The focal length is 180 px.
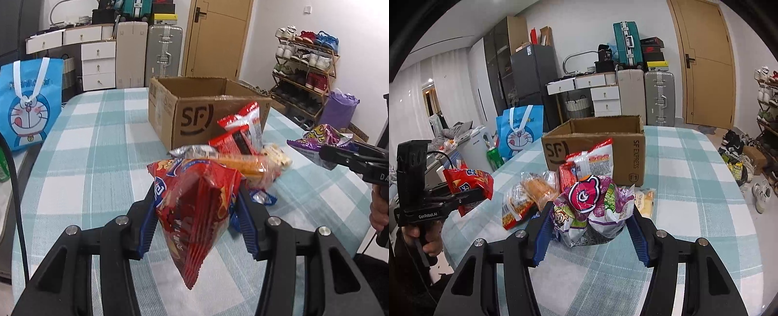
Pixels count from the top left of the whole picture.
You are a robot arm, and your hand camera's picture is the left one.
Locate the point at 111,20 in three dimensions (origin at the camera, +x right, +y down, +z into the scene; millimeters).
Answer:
(-993, -1576, 1422)

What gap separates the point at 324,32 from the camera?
48.97 inches

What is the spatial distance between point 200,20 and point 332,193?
2.830 metres

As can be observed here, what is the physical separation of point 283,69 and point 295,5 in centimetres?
115.1

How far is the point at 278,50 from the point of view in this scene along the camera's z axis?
5.820ft

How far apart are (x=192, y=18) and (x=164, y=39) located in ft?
2.970

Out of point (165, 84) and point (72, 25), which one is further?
point (72, 25)

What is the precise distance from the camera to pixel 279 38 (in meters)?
1.698

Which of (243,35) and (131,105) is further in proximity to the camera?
(243,35)

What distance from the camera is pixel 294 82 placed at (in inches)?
70.56

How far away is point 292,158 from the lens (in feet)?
1.442

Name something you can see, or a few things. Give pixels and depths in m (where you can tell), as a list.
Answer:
- open SF cardboard box [203,107]: 0.329 m
- blue Doraemon bag [28,104]
- shoe rack [307,64]: 1.494 m
- red chip bag [195,205]: 0.086 m

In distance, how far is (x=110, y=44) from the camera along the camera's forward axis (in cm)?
155.7

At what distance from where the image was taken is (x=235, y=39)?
2.479 meters

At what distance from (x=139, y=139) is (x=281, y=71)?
2.246 meters

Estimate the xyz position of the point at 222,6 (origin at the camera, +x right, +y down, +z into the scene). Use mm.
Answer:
(449, -2409, 2031)

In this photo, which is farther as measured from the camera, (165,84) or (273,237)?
(165,84)

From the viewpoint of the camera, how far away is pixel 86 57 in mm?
1555
